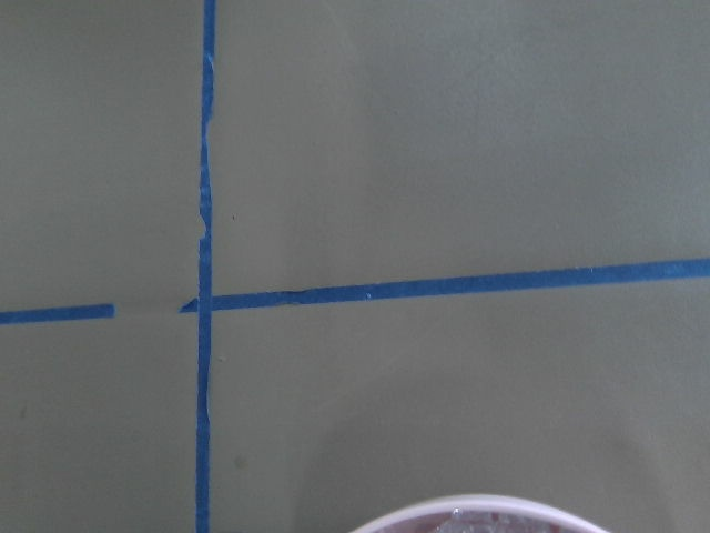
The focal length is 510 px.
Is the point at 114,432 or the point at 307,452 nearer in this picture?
the point at 307,452

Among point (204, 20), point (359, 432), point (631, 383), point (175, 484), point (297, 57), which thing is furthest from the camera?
point (204, 20)

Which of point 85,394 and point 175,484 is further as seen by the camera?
point 85,394

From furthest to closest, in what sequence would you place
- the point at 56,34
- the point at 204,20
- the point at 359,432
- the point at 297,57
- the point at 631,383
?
the point at 56,34 → the point at 204,20 → the point at 297,57 → the point at 359,432 → the point at 631,383

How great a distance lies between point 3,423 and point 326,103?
13.04 inches

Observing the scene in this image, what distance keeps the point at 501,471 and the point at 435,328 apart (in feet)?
0.28

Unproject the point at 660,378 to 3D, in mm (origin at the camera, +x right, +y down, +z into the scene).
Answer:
(162, 60, 273)

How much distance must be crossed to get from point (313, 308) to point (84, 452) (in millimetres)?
193

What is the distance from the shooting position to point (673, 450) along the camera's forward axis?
26.7 centimetres

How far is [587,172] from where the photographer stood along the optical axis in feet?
0.97

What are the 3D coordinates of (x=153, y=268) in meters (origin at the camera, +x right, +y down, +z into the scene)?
(-0.143, 0.002, 0.362)

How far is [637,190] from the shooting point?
0.948ft

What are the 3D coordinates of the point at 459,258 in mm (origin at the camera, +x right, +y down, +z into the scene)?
(62, -4, 309)

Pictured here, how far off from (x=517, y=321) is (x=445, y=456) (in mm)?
88

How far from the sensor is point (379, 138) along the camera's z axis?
0.33 m

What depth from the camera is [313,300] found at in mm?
328

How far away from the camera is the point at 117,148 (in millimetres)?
385

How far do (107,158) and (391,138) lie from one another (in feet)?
0.71

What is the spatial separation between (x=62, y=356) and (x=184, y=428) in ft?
0.37

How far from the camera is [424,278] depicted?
312 mm

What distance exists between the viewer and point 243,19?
37.3 cm

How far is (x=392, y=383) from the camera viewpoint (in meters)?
0.31

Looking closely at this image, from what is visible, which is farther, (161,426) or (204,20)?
(204,20)
